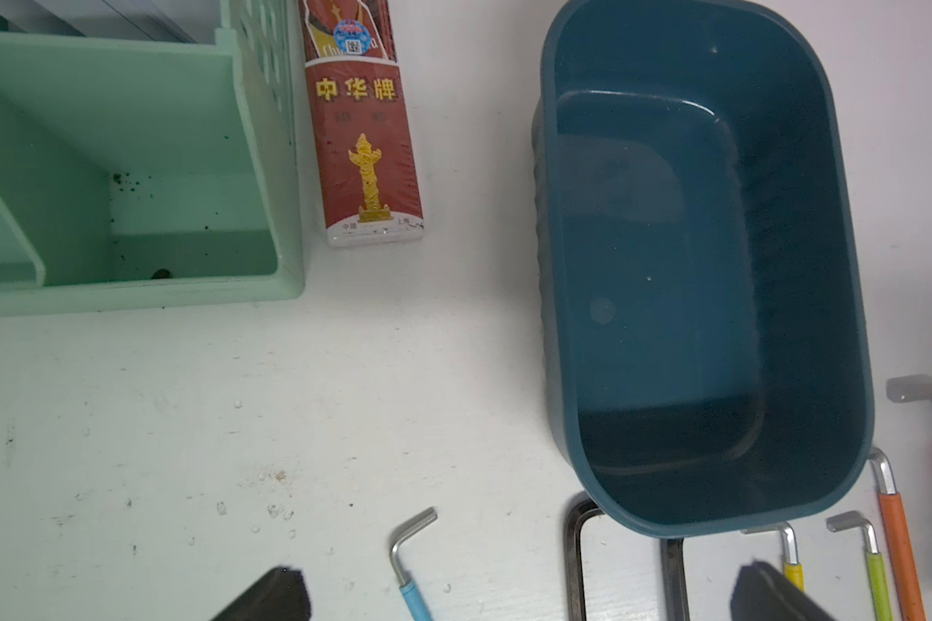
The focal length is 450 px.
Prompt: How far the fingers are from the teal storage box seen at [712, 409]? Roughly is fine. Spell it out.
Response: Twenty-one centimetres

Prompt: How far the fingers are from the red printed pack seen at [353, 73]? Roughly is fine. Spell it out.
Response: Twenty-four centimetres

